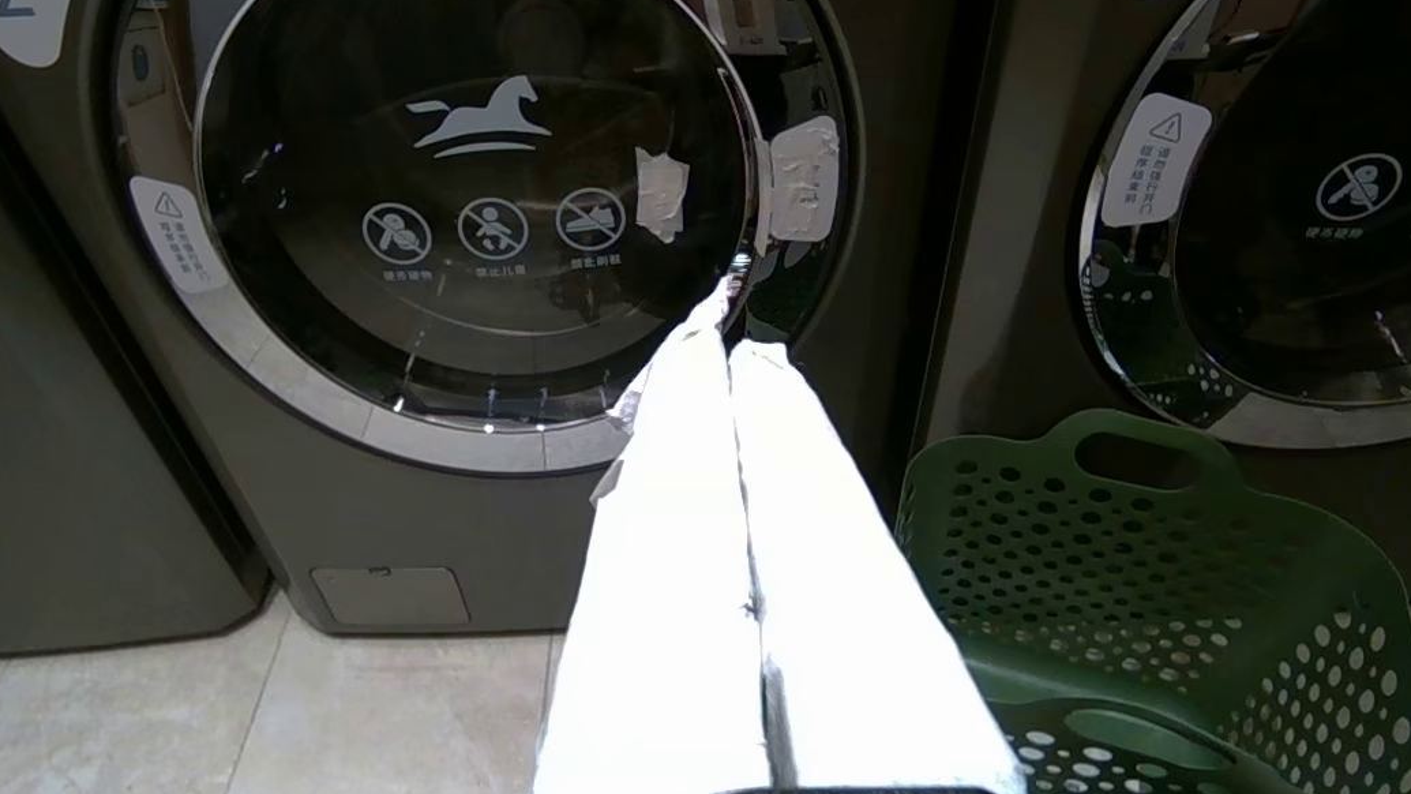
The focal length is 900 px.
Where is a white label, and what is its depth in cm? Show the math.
Location: (1167, 126)
Endpoints: (1129, 225), (1177, 100)
Size in pixels = √((1177 − 1129)² + (225 − 100)²) = 134 px
Actual size ≈ 9.2 cm
Depth = focal length × actual size / size in pixels = 900 × 9.2 / 134 = 61.8 cm
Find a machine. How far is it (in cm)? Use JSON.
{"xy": [4, 521], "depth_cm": 92.2}
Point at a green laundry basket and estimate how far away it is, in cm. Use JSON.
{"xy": [1179, 624], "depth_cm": 86.9}
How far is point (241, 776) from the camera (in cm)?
97.6
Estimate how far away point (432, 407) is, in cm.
81.6
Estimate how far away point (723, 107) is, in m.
0.635
